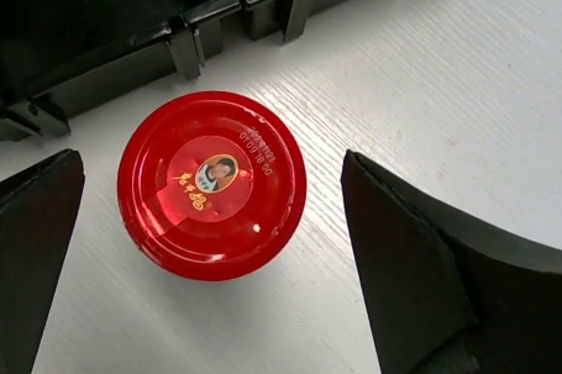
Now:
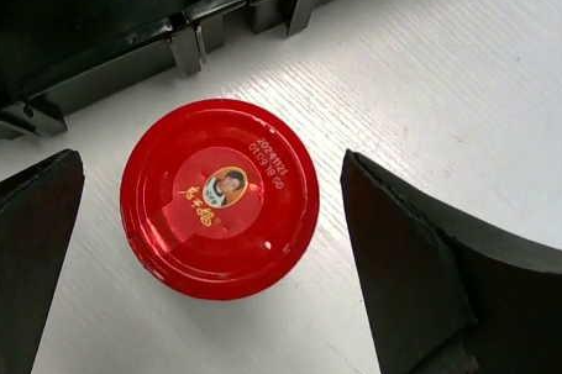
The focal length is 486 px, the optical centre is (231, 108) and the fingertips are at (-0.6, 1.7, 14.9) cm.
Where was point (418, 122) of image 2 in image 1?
[411, 126]
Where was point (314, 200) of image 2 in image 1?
[301, 186]
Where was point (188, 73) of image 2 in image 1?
[187, 78]
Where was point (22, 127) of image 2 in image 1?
[27, 127]
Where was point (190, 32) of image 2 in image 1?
[189, 35]
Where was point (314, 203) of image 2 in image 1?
[301, 188]
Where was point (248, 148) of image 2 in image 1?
[239, 137]
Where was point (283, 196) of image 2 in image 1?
[271, 182]
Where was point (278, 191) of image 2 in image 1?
[267, 177]
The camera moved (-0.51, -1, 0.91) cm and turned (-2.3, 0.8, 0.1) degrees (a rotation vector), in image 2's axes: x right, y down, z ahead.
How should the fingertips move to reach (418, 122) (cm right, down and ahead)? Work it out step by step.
Match in image 1: (411, 126)
Lens distortion: small
With the camera's turn undone = (411, 126) rotated by (2.3, -0.8, -0.1) degrees = (403, 106)
Parallax in y = 106 − 122 = -16 px
Pixels from centre = 106 − 108 = -2 px
Depth = (focal length × move down − pixels from centre × move ahead) / parallax = (486 × (-1) − (-2) × 0.91) / (-16) = (-486 − (-1.82)) / (-16) = -484.18 / (-16) = 30.3 cm
Right of the camera = (x − centre x) × depth / focal length = (418 − 231) × 30.3 / 486 = 11.7 cm
Down from the camera = (y − centre y) × depth / focal length = (122 − 108) × 30.3 / 486 = 0.9 cm
Offset = (right, down, depth) − fingertips = (11.7, 0.9, 30.3) − (-0.6, 1.7, 14.9) = (12.3, -0.8, 15.4) cm
Between the fingers? no
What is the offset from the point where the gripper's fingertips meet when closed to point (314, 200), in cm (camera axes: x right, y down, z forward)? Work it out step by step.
Match in image 1: (301, 186)
Lens distortion: small
With the camera's turn undone = (301, 186) rotated by (2.3, -0.8, -0.1) degrees = (294, 166)
Parallax in y = 166 − 200 = -34 px
Pixels from centre = 166 − 108 = 58 px
Depth = (focal length × move down − pixels from centre × move ahead) / parallax = (486 × (-1) − 58 × 0.91) / (-34) = (-486 − 52.78) / (-34) = -538.78 / (-34) = 15.8 cm
Right of the camera = (x − centre x) × depth / focal length = (314 − 231) × 15.8 / 486 = 2.7 cm
Down from the camera = (y − centre y) × depth / focal length = (200 − 108) × 15.8 / 486 = 3.0 cm
Offset = (right, down, depth) − fingertips = (2.7, 3.0, 15.8) − (-0.6, 1.7, 14.9) = (3.3, 1.3, 0.9) cm
Between the fingers? maybe
